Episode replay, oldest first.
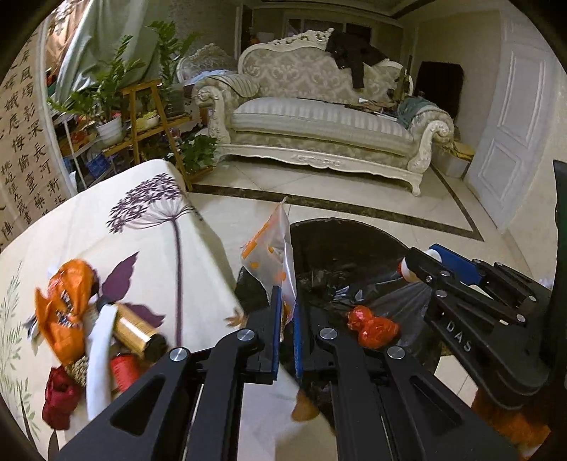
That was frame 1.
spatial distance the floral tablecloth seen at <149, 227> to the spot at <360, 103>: 175.3 centimeters
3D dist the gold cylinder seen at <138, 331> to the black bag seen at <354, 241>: 32.5 centimeters
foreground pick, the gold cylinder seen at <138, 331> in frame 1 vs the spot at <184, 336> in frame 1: the gold cylinder seen at <138, 331> in frame 1
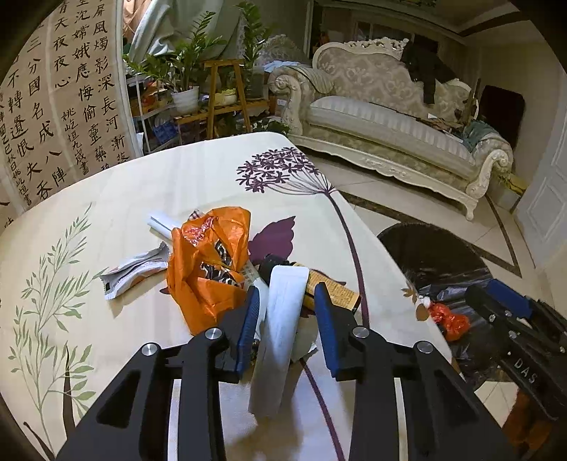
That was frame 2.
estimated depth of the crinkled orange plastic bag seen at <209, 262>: 12.6 centimeters
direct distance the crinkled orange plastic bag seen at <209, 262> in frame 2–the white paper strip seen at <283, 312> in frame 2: 5.3 centimeters
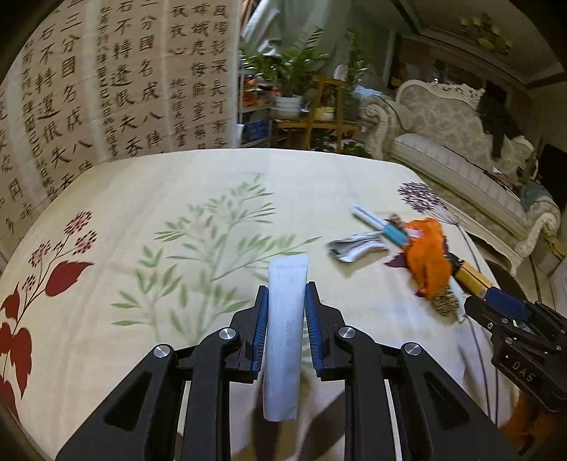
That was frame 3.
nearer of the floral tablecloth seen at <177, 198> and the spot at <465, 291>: the spot at <465, 291>
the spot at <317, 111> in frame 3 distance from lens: 108.5 centimeters
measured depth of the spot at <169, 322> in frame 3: 14.3 centimeters
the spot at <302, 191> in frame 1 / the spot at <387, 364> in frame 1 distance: 136.7 centimeters
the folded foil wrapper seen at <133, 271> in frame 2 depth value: 14.4 centimeters
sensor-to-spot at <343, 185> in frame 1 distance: 146.2 centimeters
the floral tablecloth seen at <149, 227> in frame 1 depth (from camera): 20.3 centimeters
